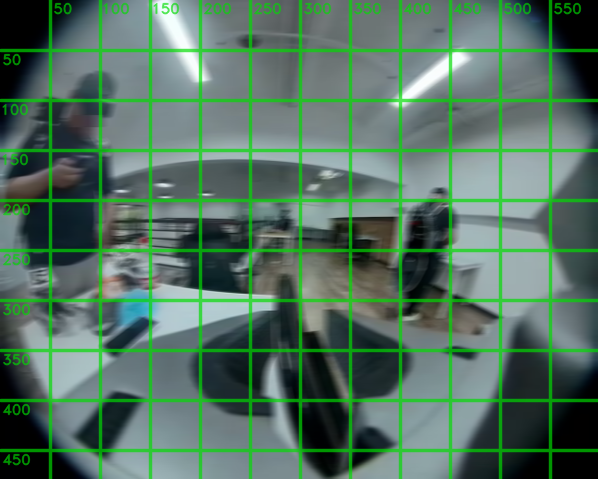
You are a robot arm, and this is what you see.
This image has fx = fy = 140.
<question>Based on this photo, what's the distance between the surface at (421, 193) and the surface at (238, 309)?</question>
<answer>They're about 3.76 metres apart.</answer>
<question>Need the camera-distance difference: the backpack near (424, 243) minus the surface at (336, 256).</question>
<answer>About -3.35 metres.</answer>
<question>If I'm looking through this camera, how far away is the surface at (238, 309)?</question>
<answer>The depth is 0.46 metres.</answer>
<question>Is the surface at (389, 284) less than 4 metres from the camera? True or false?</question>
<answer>true</answer>
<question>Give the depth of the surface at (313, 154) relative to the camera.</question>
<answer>It's roughly 2.52 metres from the lens.</answer>
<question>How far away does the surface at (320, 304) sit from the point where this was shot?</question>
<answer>Looks like 1.81 metres.</answer>
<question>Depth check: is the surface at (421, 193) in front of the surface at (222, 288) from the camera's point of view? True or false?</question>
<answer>false</answer>
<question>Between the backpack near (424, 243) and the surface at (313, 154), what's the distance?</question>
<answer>Close to 2.40 metres.</answer>
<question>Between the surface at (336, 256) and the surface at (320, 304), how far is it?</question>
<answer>The distance is about 2.94 metres.</answer>
